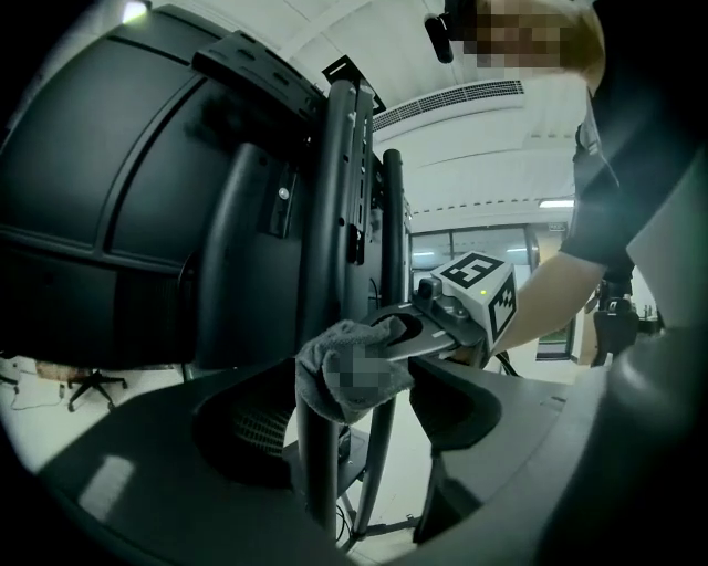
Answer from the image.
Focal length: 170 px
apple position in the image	Apple not found.
